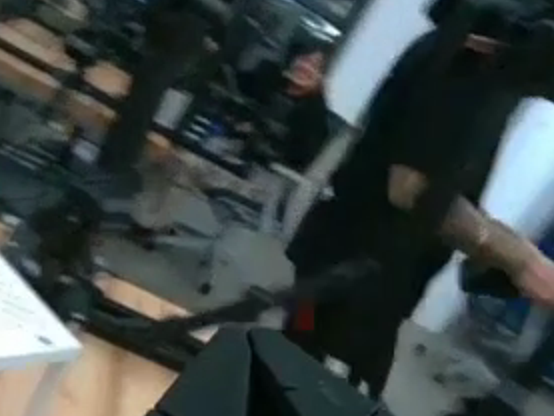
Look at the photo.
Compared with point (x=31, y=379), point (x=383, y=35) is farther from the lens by 3.377m.
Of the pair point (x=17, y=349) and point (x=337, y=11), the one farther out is point (x=337, y=11).
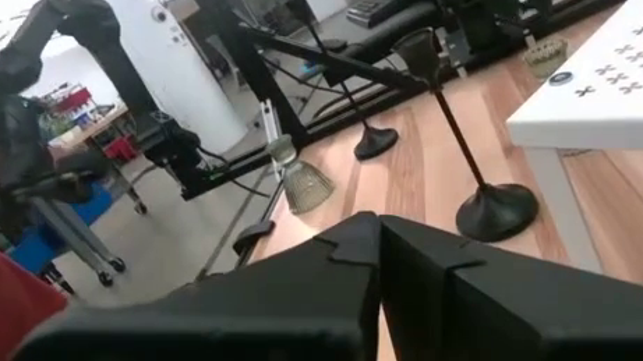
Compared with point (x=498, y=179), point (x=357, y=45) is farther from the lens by 0.608m.
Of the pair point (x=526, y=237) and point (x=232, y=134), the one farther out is point (x=232, y=134).
